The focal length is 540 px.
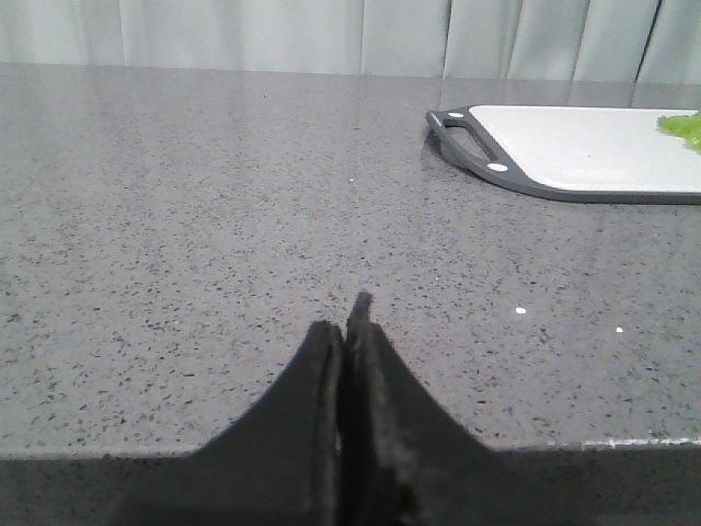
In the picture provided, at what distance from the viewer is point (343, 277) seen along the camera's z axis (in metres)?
0.28

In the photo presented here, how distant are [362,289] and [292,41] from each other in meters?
0.55

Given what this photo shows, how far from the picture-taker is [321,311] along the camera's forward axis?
25.0cm

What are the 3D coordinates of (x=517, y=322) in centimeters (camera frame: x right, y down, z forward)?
(7.7, 3.9, 24.9)

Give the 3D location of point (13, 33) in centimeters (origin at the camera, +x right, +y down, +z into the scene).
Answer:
(-43.6, -26.5, 69.7)

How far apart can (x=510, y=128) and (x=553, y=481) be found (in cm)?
38.3

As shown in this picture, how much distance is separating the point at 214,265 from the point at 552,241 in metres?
0.20

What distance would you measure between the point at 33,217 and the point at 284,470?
31.8 cm

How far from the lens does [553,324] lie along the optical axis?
249 mm

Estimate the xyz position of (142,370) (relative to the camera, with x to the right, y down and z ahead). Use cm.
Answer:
(-8.1, 5.1, 21.0)

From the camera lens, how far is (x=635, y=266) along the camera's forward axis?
0.982ft

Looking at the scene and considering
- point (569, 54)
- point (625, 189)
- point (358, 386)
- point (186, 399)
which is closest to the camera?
point (358, 386)

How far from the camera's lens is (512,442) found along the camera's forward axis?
187 millimetres

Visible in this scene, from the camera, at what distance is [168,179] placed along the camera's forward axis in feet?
1.26

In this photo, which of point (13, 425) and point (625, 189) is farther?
point (625, 189)

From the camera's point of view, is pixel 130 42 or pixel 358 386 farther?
pixel 130 42

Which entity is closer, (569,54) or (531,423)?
(531,423)

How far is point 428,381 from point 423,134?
337 mm

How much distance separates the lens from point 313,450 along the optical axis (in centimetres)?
6.9

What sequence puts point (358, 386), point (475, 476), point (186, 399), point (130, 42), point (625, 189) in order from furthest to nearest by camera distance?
point (130, 42) → point (625, 189) → point (186, 399) → point (358, 386) → point (475, 476)

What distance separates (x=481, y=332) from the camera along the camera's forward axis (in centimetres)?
24.1

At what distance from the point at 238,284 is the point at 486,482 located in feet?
0.71

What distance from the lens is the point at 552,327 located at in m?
0.25
